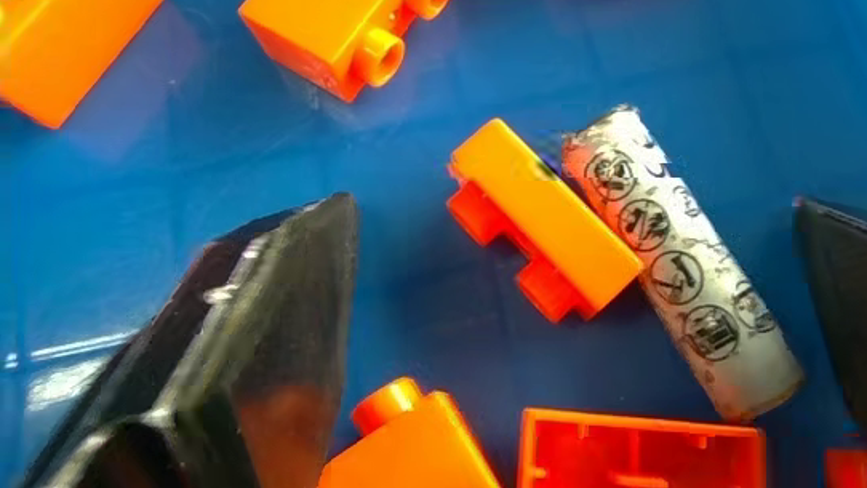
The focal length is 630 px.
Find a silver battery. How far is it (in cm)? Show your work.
Position in the image: (722, 327)
Opposite edges: (592, 125), (773, 407)
Span in pixels = sqrt((773 - 592)**2 + (407 - 125)**2) = 335 px
True span ~ 4.8 cm
Distance from the camera = focal length * true span / span in pixels = 630 * 4.8 / 335 = 9.0 cm
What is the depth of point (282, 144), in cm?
11.1
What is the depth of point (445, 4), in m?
0.12
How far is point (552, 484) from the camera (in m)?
0.09
